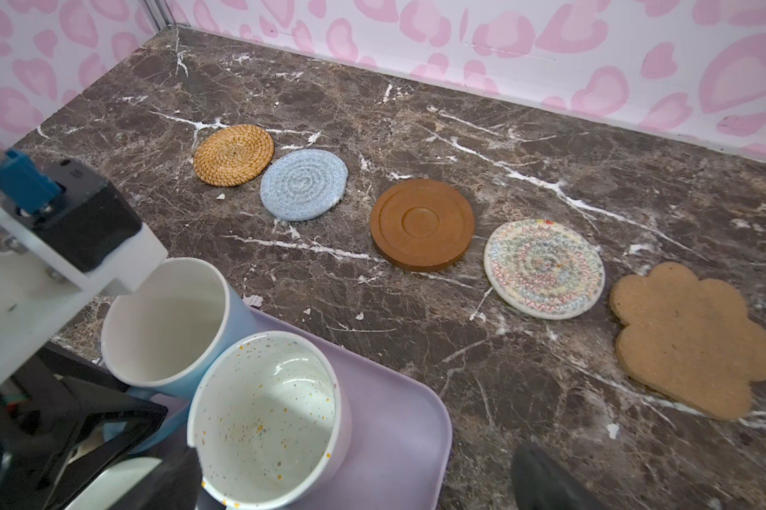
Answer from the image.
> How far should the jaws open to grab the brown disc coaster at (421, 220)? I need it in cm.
approximately 10.8 cm
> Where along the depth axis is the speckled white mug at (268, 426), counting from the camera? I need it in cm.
approximately 26.9 cm
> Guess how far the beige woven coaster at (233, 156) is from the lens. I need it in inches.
approximately 16.7 in
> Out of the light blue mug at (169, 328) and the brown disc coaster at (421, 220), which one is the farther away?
the brown disc coaster
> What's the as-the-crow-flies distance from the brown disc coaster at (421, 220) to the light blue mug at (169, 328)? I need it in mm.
approximately 255 mm
